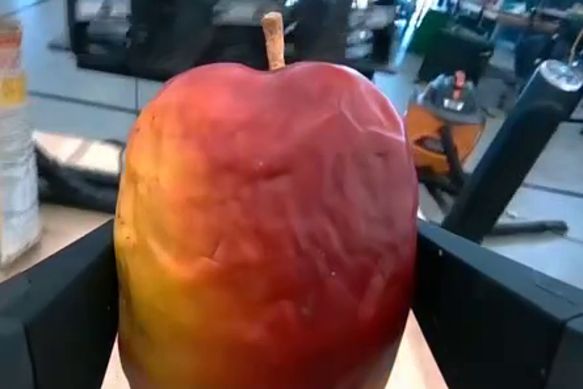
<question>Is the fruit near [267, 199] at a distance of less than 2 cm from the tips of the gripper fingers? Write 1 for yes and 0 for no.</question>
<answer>0</answer>
